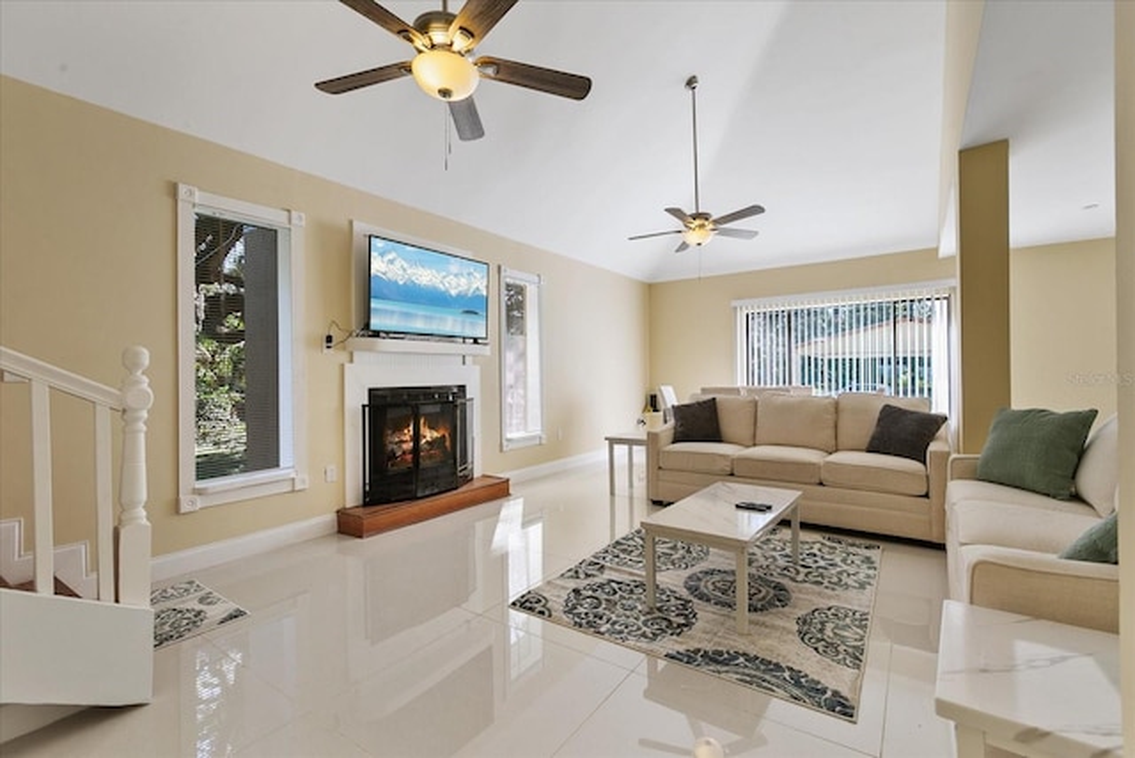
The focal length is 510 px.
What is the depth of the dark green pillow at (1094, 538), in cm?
145.0
